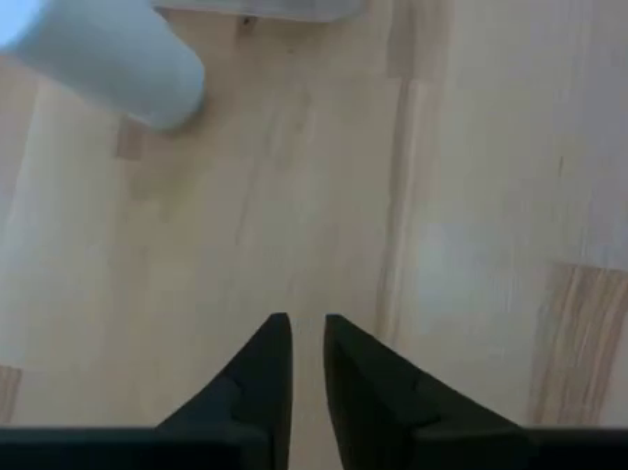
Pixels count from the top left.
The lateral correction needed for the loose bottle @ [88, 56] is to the left.
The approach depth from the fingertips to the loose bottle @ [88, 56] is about 2 inches.
